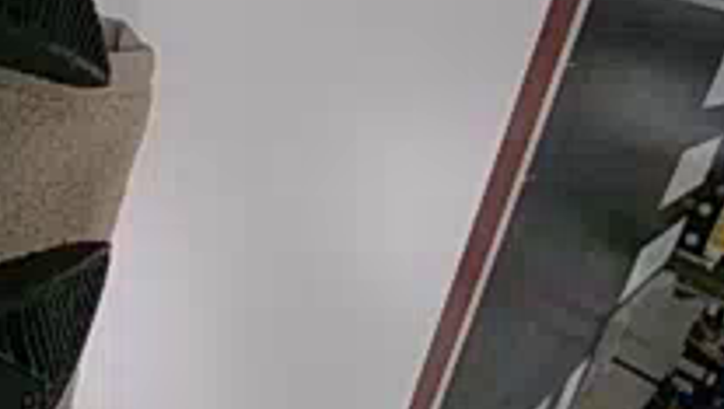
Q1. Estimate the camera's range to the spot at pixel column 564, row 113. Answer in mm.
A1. 3401 mm

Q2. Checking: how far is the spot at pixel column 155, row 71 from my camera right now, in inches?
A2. 11.9 in

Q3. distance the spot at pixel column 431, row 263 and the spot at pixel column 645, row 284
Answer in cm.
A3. 741.2 cm

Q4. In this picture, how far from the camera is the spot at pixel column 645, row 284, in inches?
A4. 293.1 in

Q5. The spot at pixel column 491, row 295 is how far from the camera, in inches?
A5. 144.4 in

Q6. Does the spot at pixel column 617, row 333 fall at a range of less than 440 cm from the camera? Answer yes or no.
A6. no

